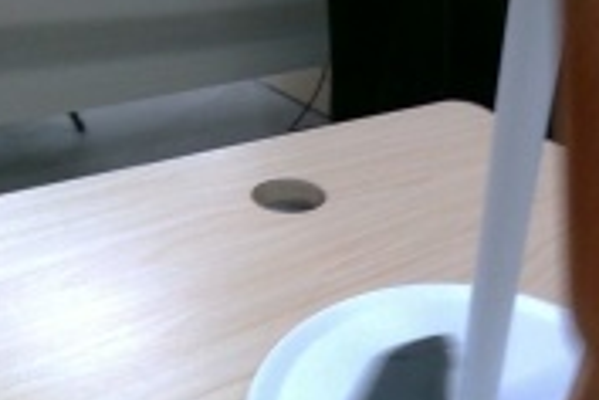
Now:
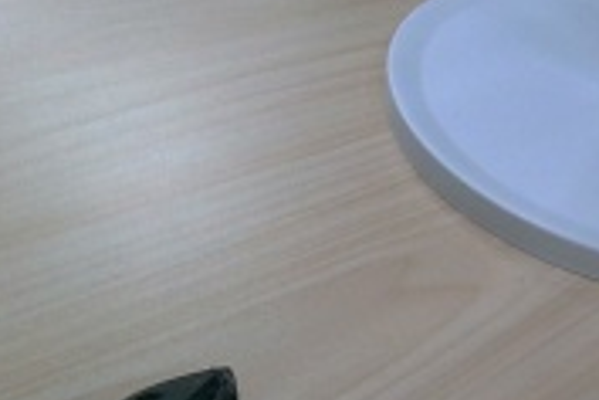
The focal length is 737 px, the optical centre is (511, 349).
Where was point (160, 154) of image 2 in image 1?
out of view
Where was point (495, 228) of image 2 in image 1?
out of view
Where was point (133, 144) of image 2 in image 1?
out of view
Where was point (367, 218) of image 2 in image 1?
out of view
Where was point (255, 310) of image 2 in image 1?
out of view
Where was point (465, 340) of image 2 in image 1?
out of view
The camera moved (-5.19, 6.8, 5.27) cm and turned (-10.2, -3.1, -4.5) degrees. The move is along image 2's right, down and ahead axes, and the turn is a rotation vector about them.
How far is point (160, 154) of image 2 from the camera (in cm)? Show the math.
Match in image 1: out of view, so can't triangulate
Depth by eye ~ 24.1 cm
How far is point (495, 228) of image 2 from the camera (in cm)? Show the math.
Match in image 1: out of view, so can't triangulate
Depth by eye ~ 24.1 cm
